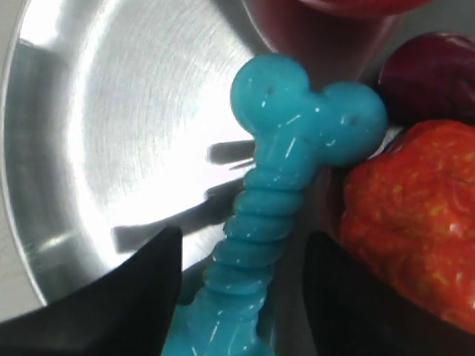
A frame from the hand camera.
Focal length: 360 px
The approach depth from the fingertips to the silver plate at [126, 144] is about two inches.
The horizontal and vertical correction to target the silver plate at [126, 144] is two inches to the left and one inch up.
